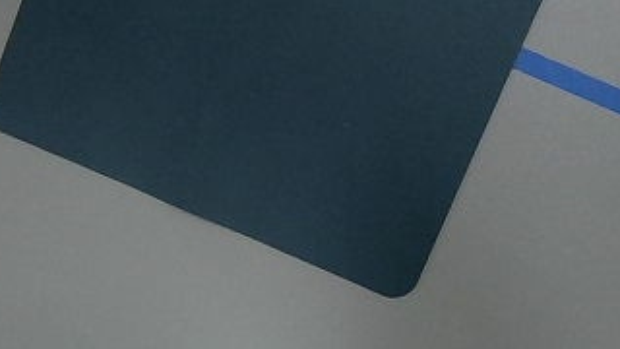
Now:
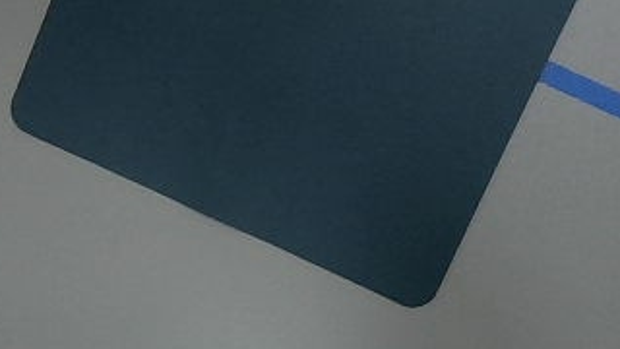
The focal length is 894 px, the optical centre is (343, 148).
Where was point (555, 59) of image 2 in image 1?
[528, 45]
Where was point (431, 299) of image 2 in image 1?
[412, 289]
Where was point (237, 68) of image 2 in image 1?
[211, 63]
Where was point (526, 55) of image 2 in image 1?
[500, 42]
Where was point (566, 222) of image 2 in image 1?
[545, 208]
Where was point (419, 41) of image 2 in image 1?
[393, 31]
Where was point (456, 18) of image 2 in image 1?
[429, 7]
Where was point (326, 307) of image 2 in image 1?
[307, 300]
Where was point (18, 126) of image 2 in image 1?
out of view
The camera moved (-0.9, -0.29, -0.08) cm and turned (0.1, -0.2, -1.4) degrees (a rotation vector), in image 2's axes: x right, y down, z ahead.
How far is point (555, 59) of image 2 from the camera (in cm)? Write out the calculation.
Match in image 1: (528, 45)
Lens distortion: small
Without the rotation = (528, 45) rotated by (-0.1, 0.2, 1.4) degrees = (534, 51)
Disparity in x = 534 - 555 = -21 px
Pixels from centre = 534 - 343 = 191 px
Depth = (focal length * move right - pixels from centre * move ahead) / disparity = (894 * (-0.9) - 191 * (-0.08)) / (-21) = (-804.6 - (-15.28)) / (-21) = -789.32 / (-21) = 37.6 cm
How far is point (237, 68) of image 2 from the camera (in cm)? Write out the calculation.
Match in image 1: (211, 63)
Lens distortion: small
Without the rotation = (211, 63) rotated by (-0.1, 0.2, 1.4) degrees = (216, 61)
Disparity in x = 216 - 237 = -21 px
Pixels from centre = 216 - 343 = -127 px
Depth = (focal length * move right - pixels from centre * move ahead) / disparity = (894 * (-0.9) - (-127) * (-0.08)) / (-21) = (-804.6 - 10.16) / (-21) = -814.76 / (-21) = 38.8 cm
